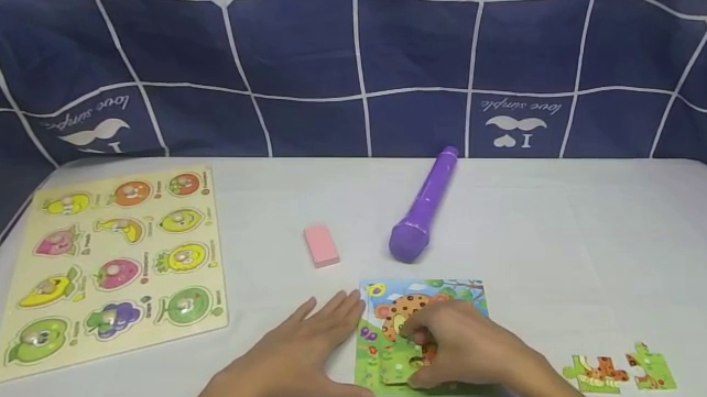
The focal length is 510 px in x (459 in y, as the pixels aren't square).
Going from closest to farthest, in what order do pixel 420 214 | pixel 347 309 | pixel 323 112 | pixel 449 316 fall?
pixel 449 316 < pixel 347 309 < pixel 420 214 < pixel 323 112

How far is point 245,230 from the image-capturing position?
68.3 centimetres

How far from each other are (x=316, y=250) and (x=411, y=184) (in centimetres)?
21.2

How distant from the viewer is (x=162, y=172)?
77.5cm

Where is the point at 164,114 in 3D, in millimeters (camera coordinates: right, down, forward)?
(-273, -138, 766)

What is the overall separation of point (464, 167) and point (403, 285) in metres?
0.259

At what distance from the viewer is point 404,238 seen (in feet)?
2.071

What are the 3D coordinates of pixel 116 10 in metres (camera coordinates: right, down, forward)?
(-0.277, -0.247, 0.615)

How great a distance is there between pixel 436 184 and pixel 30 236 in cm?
52.0

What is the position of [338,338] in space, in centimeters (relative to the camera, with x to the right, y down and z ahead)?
(-1.4, 16.0, 54.4)

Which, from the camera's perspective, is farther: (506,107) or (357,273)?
(506,107)

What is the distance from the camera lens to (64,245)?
67.3cm

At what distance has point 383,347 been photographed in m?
0.551

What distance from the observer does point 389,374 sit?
0.528 metres

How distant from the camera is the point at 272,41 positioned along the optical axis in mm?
623

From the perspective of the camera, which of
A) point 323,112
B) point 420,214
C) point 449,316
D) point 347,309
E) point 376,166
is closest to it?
point 449,316

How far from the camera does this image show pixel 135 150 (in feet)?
2.550

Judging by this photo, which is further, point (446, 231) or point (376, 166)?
point (376, 166)

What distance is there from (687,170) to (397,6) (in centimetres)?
56.6

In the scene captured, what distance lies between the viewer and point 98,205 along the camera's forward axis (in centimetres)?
72.1

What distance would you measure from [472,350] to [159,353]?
1.069ft

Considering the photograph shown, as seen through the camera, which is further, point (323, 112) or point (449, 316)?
point (323, 112)

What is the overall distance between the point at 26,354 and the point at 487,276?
1.647 feet
